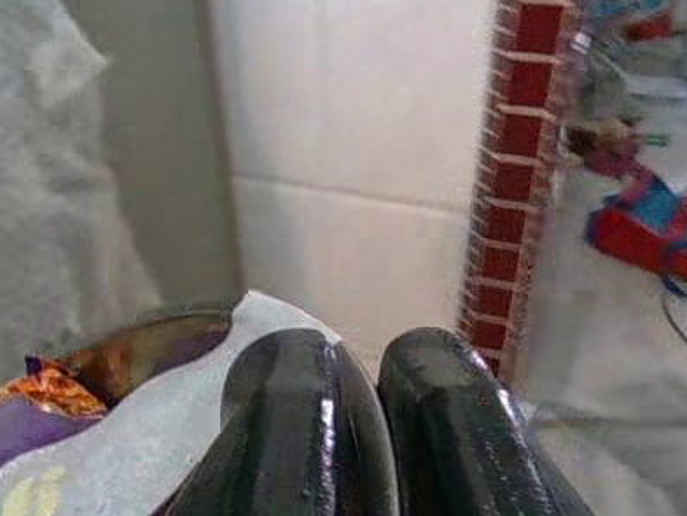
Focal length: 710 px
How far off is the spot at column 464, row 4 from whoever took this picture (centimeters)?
It's about 63.3 centimeters away.
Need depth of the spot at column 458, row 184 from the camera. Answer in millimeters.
Approximately 724 millimeters.
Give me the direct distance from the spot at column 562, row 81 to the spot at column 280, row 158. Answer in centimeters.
Just about 28.8 centimeters.
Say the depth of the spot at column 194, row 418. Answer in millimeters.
Looks like 123 millimeters.
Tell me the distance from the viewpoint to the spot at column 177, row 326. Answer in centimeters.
Around 15.6 centimeters.
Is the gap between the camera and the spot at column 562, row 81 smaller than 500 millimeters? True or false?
False.
